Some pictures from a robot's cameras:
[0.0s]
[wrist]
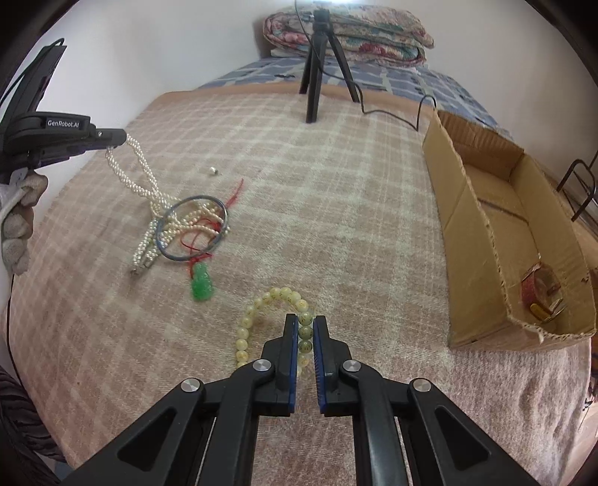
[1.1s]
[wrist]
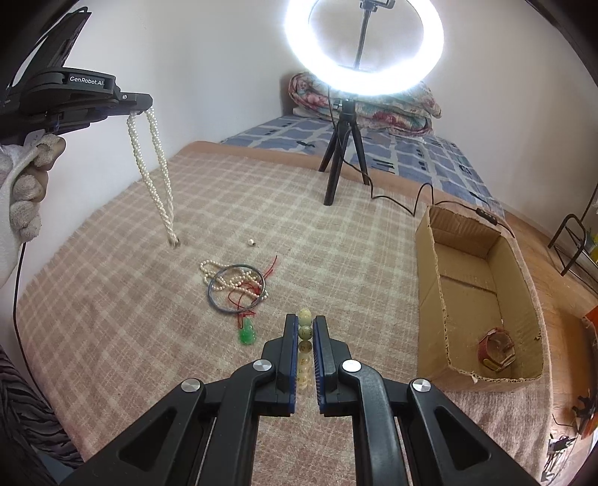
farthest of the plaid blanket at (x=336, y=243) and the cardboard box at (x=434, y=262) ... the plaid blanket
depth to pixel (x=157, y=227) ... 34 centimeters
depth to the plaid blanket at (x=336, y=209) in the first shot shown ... 19 centimeters
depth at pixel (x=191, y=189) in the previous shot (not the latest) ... 22 centimeters
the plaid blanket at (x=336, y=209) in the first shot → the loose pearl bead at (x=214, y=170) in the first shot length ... 14 centimeters
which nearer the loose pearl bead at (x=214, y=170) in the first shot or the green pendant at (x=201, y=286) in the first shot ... the green pendant
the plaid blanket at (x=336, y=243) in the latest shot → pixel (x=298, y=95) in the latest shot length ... 100 centimeters
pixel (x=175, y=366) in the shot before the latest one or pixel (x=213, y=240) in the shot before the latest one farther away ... pixel (x=213, y=240) in the shot before the latest one
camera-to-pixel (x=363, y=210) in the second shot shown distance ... 40 centimeters
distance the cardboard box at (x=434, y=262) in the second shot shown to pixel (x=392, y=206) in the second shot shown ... 22 centimeters
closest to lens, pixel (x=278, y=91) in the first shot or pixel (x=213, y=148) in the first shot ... pixel (x=213, y=148) in the first shot
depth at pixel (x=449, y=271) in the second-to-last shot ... 15 centimeters
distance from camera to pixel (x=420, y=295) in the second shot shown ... 25 centimeters
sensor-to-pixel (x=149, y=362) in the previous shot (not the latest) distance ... 13 centimeters
